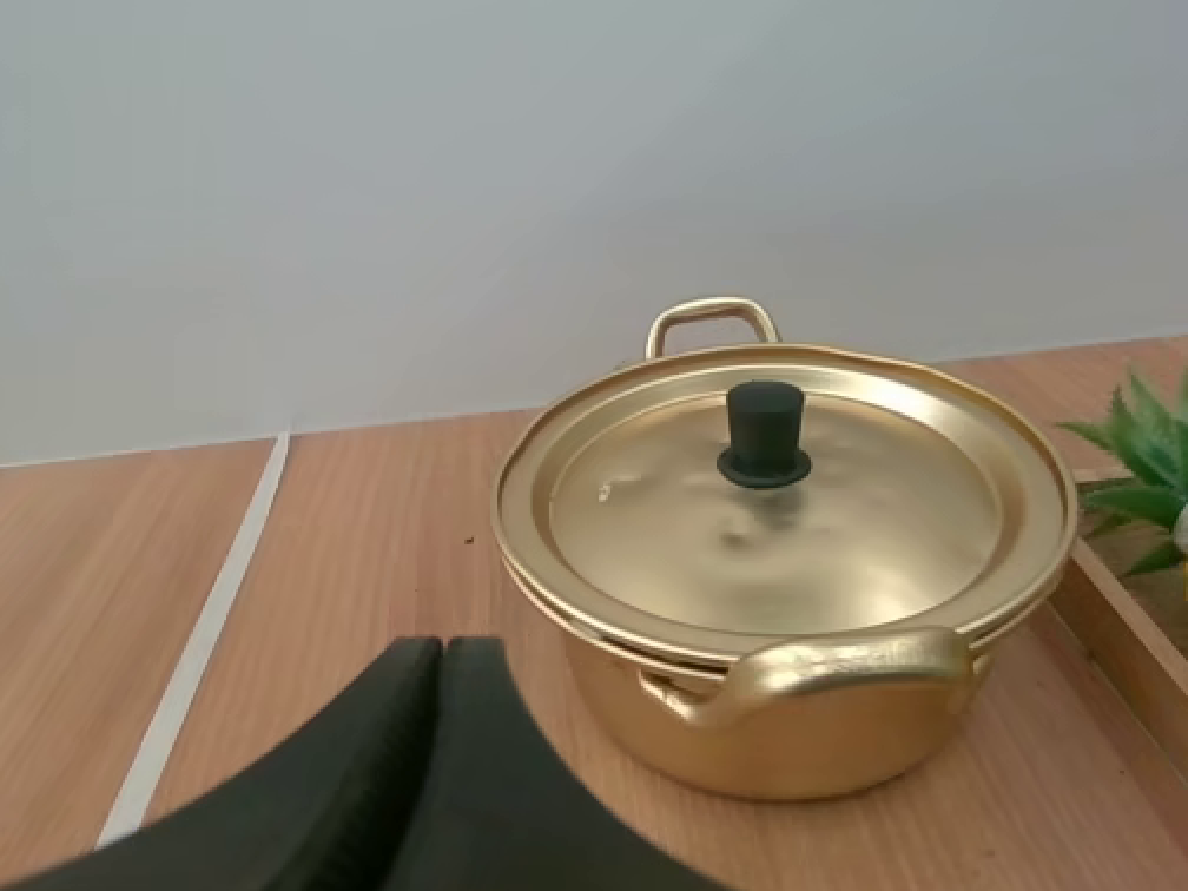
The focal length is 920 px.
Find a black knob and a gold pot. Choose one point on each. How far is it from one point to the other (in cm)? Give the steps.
Black knob: at (767, 460), depth ≈ 27.0 cm
Gold pot: at (781, 543), depth ≈ 25.2 cm
Gap across the image ≈ 2.2 cm
Depth gap = 27.0 - 25.2 = 1.8 cm
Straight-line distance = √(gap across the image² + depth gap²) = √(2.2² + 1.8²) = 2.8 cm
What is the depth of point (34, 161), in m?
0.42
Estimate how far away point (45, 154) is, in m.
0.42
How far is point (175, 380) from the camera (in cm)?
48.8
